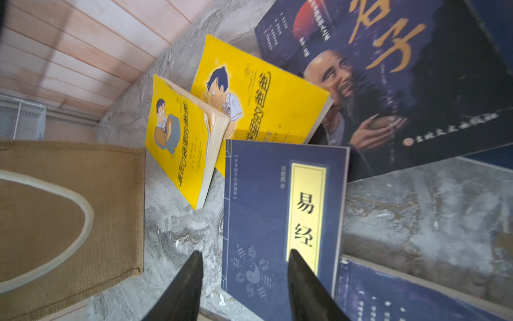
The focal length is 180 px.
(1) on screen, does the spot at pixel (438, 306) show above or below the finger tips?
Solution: below
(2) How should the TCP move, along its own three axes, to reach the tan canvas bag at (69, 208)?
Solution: 29.8 cm to the left, 11.7 cm down and 16.9 cm forward
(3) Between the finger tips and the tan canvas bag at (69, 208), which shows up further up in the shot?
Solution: the tan canvas bag at (69, 208)
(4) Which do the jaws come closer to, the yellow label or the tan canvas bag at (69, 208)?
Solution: the yellow label
